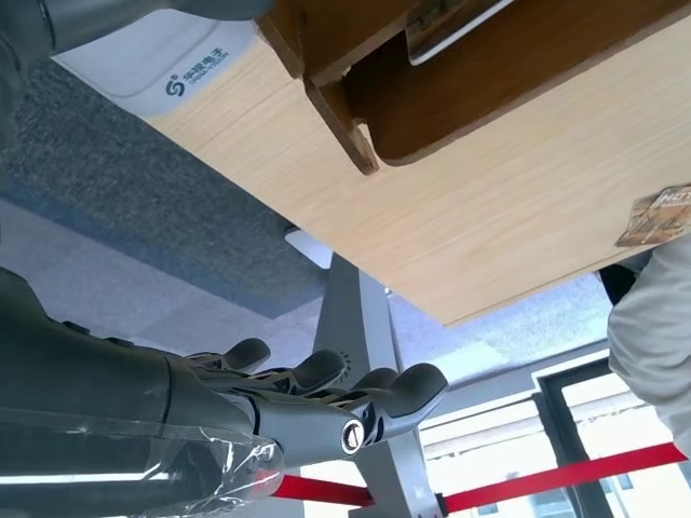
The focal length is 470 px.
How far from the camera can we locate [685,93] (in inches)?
12.84

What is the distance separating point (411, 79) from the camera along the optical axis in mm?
137

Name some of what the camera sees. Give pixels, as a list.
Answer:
- pale card (451, 23)

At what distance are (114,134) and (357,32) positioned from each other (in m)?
1.243

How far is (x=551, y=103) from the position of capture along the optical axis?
12.30 inches

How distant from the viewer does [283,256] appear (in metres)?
1.750

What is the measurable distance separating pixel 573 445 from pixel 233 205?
3243 mm

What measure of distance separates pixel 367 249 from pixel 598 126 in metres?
0.195

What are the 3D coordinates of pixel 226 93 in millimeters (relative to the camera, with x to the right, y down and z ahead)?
(-68, -94, 260)

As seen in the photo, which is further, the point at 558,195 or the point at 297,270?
the point at 297,270

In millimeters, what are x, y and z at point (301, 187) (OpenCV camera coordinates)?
(-32, -51, 334)

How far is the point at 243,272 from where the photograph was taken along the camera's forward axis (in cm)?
180.5

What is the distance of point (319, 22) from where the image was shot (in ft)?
0.426

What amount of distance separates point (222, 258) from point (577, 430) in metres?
3.140

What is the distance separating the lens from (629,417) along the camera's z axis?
11.530 feet

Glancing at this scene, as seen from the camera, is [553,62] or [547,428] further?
[547,428]

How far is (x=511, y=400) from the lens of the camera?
3672mm
